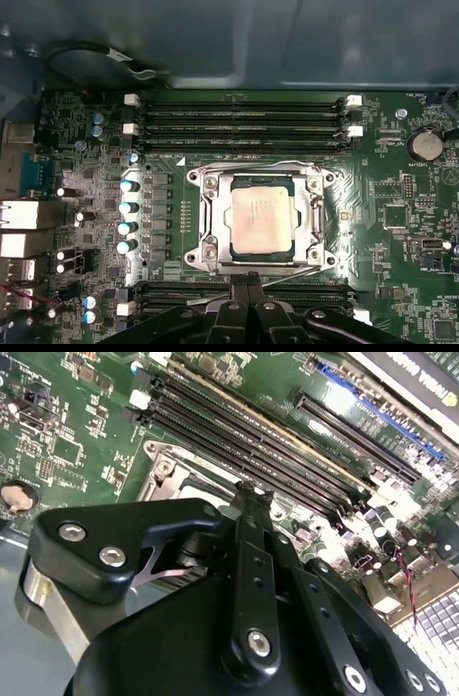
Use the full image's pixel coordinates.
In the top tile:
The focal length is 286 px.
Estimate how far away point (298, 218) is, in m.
0.188
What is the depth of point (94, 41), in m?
0.151
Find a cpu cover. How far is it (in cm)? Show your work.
Location: (313, 215)
Opposite edges: (200, 218), (323, 218)
Apparent size = 323 - 200 = 123 px
True size ~ 8.2 cm
Depth = focal length * true size / apparent size = 286 * 8.2 / 123 = 19.1 cm
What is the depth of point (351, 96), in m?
0.183
